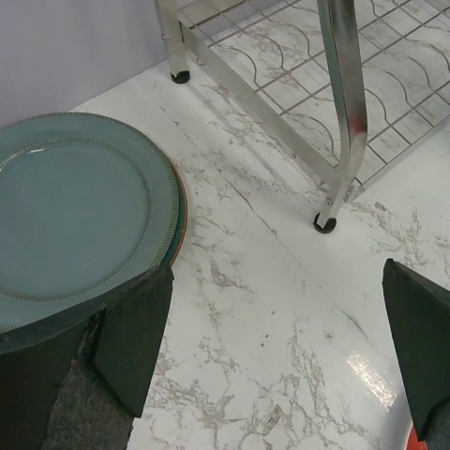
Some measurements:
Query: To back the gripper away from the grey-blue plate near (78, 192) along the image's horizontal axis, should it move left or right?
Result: Right
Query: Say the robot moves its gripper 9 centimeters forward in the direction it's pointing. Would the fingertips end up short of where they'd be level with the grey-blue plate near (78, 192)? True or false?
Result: True
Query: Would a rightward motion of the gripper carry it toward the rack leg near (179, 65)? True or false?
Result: False
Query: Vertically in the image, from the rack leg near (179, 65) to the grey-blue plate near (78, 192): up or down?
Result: Down
